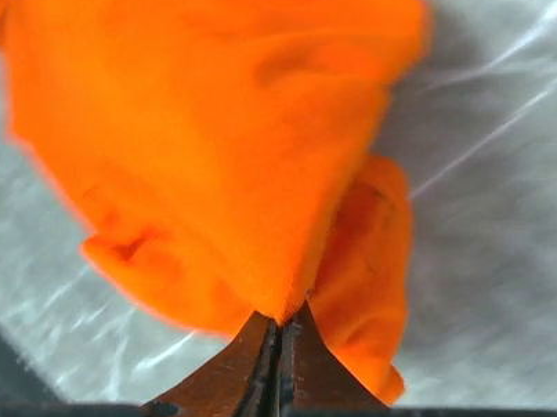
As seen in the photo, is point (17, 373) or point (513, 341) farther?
point (17, 373)

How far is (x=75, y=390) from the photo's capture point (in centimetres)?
44.8

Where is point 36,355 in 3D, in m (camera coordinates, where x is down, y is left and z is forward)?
(0.127, 0.208, 0.469)

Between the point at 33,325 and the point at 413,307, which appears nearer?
the point at 413,307

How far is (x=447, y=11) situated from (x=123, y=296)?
0.273 meters

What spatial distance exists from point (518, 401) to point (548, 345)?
0.032m

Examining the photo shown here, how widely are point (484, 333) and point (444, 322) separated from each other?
18 millimetres

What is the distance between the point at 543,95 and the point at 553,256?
0.063 meters

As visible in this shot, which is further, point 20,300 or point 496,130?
point 20,300

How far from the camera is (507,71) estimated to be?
8.03 inches

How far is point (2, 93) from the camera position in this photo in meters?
0.389

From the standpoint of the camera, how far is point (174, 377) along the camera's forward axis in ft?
1.209

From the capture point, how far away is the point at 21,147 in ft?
1.280

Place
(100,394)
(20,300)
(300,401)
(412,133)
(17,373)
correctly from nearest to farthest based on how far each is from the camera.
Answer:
1. (300,401)
2. (412,133)
3. (100,394)
4. (20,300)
5. (17,373)

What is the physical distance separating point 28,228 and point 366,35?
0.320 meters

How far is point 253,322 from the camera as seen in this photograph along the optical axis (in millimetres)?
120

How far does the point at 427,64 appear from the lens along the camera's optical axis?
0.724 ft

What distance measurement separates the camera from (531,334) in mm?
223

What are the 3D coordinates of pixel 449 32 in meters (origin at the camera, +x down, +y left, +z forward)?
(-0.069, -0.067, 0.213)

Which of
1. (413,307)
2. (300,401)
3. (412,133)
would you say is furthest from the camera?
(413,307)

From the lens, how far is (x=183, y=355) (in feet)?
1.167

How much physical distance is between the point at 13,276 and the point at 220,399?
0.429 metres

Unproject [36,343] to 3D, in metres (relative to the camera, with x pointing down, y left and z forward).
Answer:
(0.114, 0.205, 0.462)
